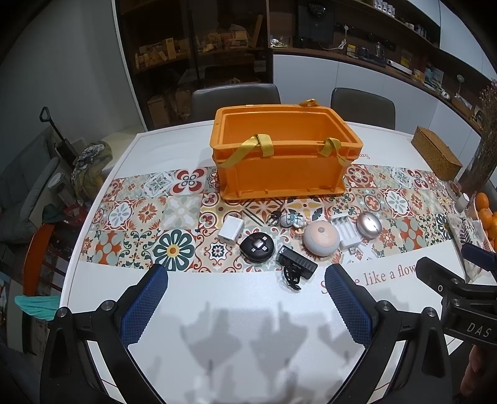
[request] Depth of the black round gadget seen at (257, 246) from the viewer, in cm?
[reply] approx. 32.7 cm
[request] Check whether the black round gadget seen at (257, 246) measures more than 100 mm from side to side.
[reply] no
